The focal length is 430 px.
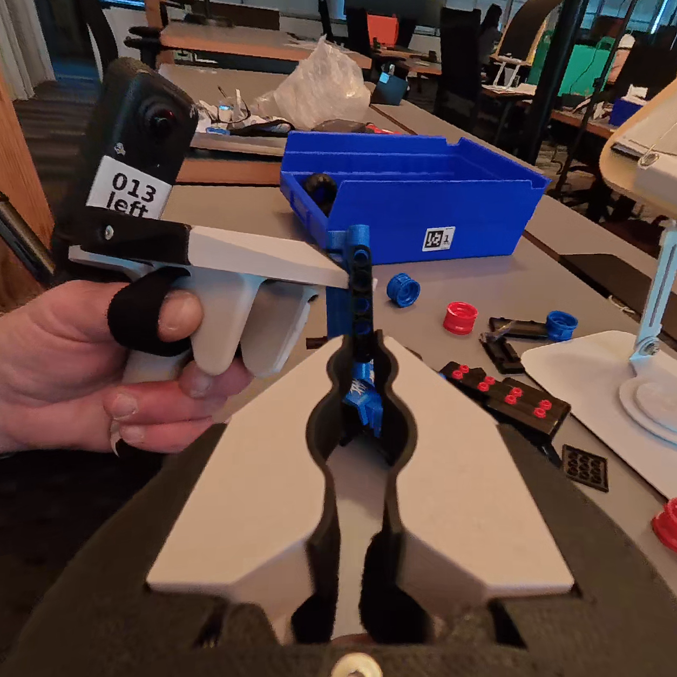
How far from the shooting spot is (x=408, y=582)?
0.069 meters

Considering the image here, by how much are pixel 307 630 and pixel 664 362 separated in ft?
1.360

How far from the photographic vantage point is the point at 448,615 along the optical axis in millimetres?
65

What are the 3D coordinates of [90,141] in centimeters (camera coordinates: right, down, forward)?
(-12.3, -9.7, 23.8)

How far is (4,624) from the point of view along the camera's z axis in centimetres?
18.4

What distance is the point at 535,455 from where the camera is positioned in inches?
3.26

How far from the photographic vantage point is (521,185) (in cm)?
53.1

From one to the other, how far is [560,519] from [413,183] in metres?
0.462

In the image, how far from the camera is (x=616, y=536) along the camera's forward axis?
65 mm

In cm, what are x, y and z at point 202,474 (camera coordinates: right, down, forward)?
(-2.5, 2.6, 8.0)

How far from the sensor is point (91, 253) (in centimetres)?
21.5

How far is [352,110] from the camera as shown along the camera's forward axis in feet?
3.074

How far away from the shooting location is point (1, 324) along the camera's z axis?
0.692 ft

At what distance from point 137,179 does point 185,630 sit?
24.8 centimetres

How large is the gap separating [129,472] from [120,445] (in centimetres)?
3.8

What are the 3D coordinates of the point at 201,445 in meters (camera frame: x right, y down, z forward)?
(-0.027, 0.022, 0.088)
